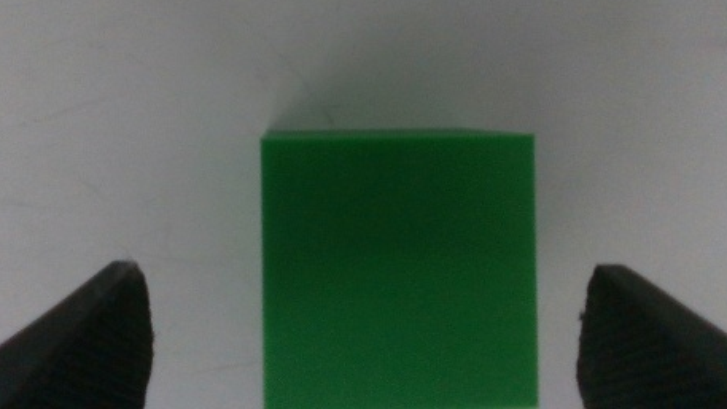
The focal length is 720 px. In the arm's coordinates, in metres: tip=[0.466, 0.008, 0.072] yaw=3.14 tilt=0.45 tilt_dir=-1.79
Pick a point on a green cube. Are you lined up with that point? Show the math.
Green cube: pixel (398, 266)
Where the gripper would land: (356, 313)
Gap right in the picture ≈ 0.007 m
Gap up in the picture ≈ 0.008 m
Picture right, in the arm's axes = (cos(yaw), sin(yaw)) = (cos(3.14), sin(3.14)) = (-1.000, 0.002)
Picture up, in the arm's axes = (-sin(yaw), cos(yaw)) = (-0.002, -1.000)
Move = gap right × picture right + gap up × picture up = 0.007 × (-1.000, 0.002) + 0.008 × (-0.002, -1.000) = (-0.007, -0.008) m
New position = tip + move = (0.466, 0.008) + (-0.007, -0.008) = (0.459, 0.000) m
Length of the move = √((-0.007)² + (-0.008)²) = 0.011 m
Lined up (within 0.02 m)? 0.011 < 0.02, so yes
